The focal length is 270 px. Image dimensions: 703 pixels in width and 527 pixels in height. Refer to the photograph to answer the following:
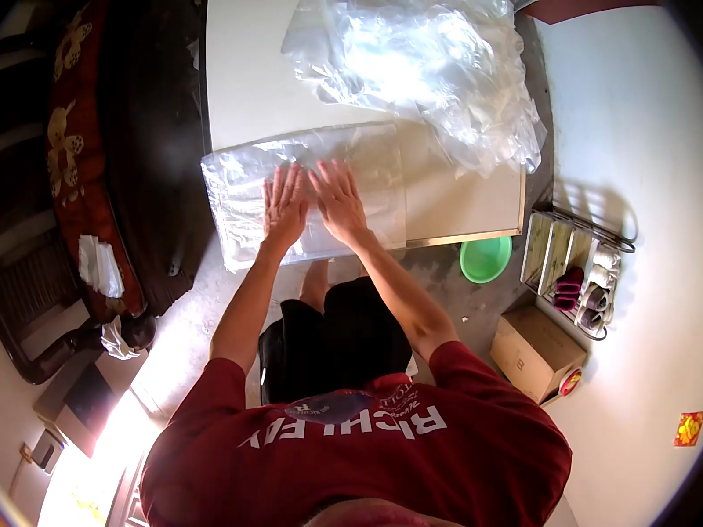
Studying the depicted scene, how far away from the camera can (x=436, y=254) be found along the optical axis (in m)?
1.267

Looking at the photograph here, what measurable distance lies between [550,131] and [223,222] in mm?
1628

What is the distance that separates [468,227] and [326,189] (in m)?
0.379

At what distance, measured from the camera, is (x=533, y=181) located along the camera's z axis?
1.208m

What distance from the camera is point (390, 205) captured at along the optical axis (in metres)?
0.610

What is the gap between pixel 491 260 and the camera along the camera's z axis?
127.3cm

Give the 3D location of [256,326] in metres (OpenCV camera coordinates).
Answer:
(-0.152, 0.103, 0.410)

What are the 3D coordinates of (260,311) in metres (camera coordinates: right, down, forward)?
(-0.151, 0.081, 0.427)

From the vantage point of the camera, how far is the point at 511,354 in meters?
1.342

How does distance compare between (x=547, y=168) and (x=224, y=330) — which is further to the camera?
(x=547, y=168)

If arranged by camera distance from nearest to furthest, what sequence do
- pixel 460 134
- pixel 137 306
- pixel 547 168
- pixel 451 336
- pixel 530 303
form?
1. pixel 451 336
2. pixel 460 134
3. pixel 137 306
4. pixel 547 168
5. pixel 530 303

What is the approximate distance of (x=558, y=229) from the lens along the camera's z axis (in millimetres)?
1098

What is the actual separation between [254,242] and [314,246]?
0.141 metres

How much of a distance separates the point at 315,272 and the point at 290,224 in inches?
19.63

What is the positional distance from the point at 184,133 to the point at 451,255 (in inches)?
56.82

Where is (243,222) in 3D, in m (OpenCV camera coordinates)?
(-0.244, -0.092, 0.569)

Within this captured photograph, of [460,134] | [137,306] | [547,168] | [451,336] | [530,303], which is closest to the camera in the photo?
[451,336]

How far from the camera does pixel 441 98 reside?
17.75 inches

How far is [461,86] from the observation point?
41.9 cm

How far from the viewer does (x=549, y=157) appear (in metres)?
1.126

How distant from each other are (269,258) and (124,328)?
84.9cm

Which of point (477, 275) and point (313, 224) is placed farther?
point (477, 275)

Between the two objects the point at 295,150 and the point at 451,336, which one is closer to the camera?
the point at 451,336
